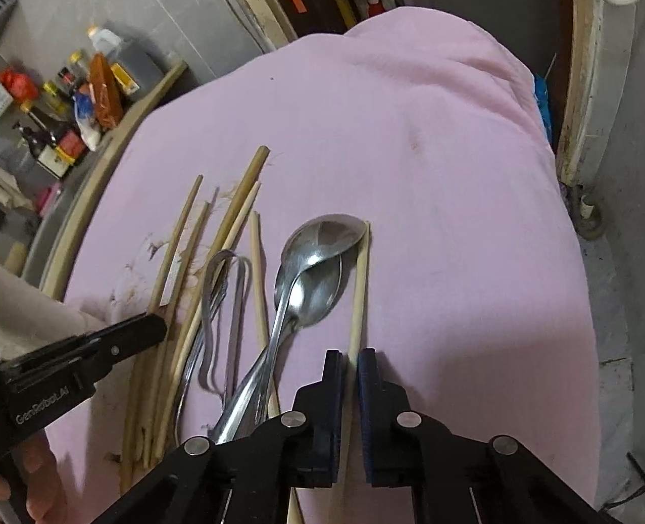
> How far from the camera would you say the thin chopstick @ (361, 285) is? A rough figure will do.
Estimated at 0.14 meters.
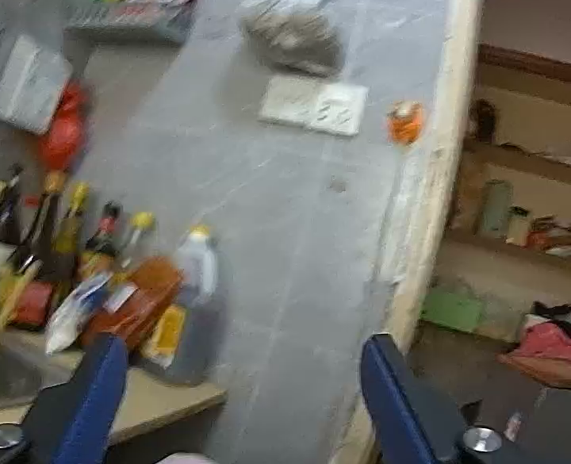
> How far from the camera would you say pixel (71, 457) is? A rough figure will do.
Estimated at 0.08 meters.
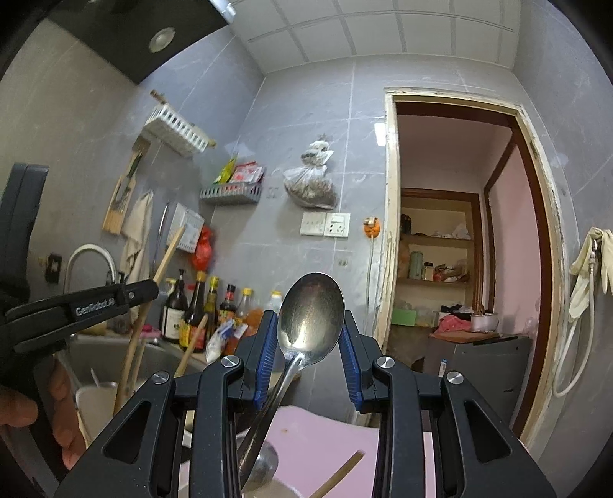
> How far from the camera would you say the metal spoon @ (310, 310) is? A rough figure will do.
Estimated at 0.11 meters.
